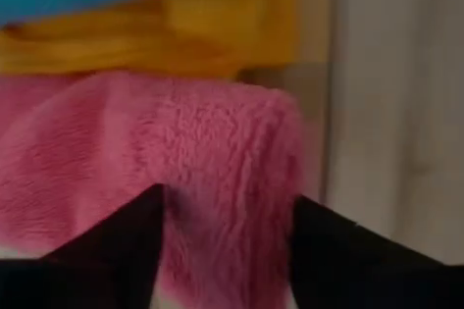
Question: What do the fingertips have to move, sideways, up/down and forward/back, to reach the pink towel at (222, 164)? Round it.
Answer: 0 centimeters to the left / 2 centimeters up / 1 centimeter back

